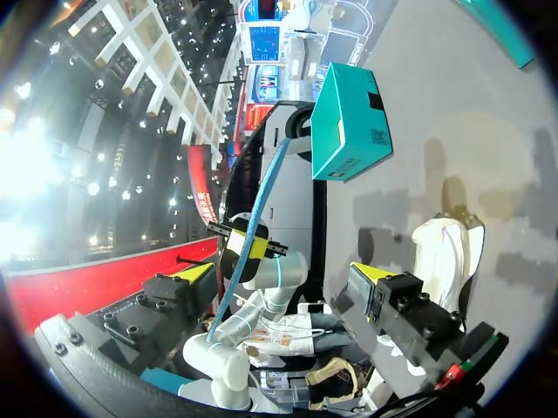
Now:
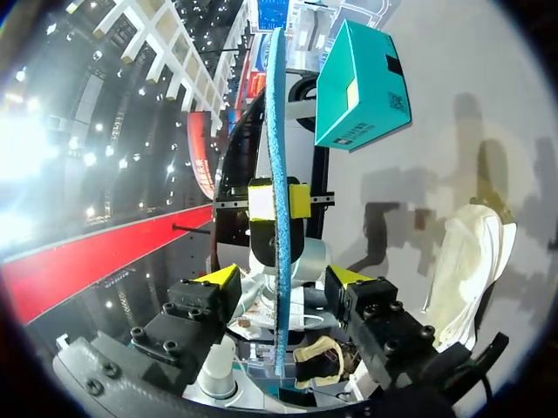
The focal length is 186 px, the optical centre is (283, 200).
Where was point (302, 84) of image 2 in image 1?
[297, 115]
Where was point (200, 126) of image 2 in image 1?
[200, 160]
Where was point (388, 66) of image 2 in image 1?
[370, 103]
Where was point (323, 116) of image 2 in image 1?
[318, 152]
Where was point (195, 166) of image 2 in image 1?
[197, 199]
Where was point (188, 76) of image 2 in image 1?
[187, 109]
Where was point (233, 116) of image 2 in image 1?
[232, 149]
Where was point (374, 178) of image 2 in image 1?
[365, 205]
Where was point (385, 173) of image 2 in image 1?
[374, 200]
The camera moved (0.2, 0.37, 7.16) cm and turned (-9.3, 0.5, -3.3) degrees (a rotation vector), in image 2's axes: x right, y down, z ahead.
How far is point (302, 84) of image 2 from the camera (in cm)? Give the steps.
In image 1: (297, 115)
Lens distortion: too large to triangulate
Estimated depth ≈ 254.7 cm
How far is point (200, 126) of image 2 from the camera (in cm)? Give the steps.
In image 1: (200, 160)
Lens distortion: too large to triangulate
Estimated depth ≈ 604.3 cm
